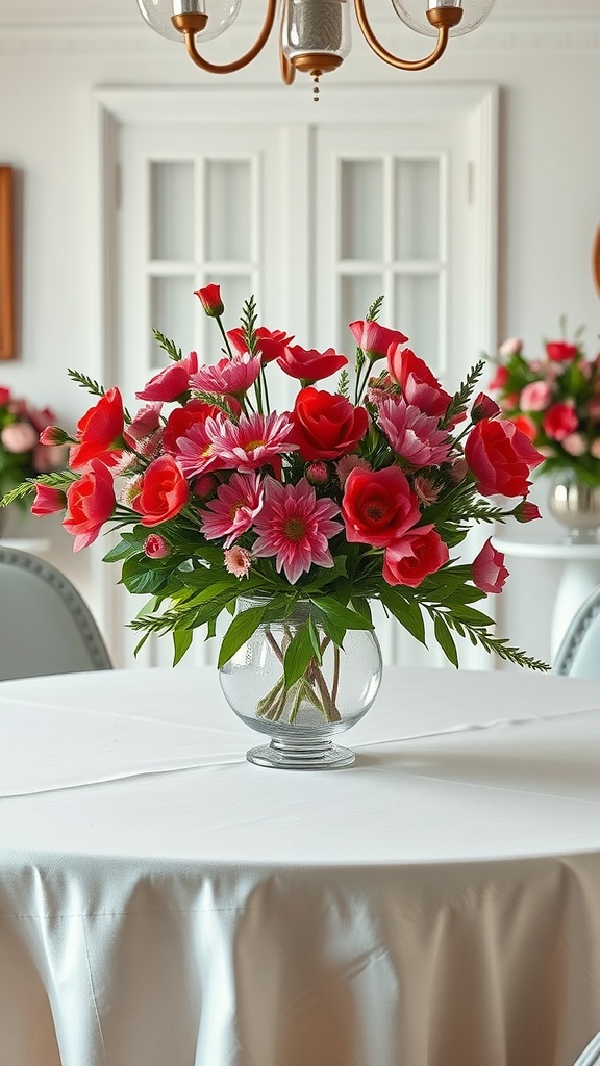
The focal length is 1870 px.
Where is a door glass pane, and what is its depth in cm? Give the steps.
Position in the image: (417, 209)
Endpoints: (417, 159), (417, 258)
Apparent size = 258 - 159 = 99 px
Real size: about 24.3 cm
Distance from the camera = focal length * real size / apparent size = 1870 * 24.3 / 99 = 459.0 cm
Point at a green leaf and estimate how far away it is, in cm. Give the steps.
Position in the image: (298, 656)
Endpoints: (288, 689), (307, 623)
Apparent size = sqrt((307 - 288)^2 + (689 - 623)^2) = 69 px
Real size: about 7.0 cm
Distance from the camera = focal length * real size / apparent size = 1870 * 7.0 / 69 = 189.7 cm
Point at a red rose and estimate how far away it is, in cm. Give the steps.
Position in the image: (89, 504)
Endpoints: (76, 550), (100, 461)
Apparent size = sqrt((100 - 76)^2 + (550 - 461)^2) = 92 px
Real size: about 9.4 cm
Distance from the camera = focal length * real size / apparent size = 1870 * 9.4 / 92 = 191.1 cm
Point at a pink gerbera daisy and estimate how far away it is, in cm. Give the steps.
Position in the image: (295, 528)
Endpoints: (290, 485), (297, 580)
Apparent size = sqrt((297 - 290)^2 + (580 - 485)^2) = 95 px
Real size: about 9.4 cm
Distance from the camera = focal length * real size / apparent size = 1870 * 9.4 / 95 = 185.0 cm
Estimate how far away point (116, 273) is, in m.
4.589
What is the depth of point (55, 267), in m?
4.578
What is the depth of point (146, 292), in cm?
458.9
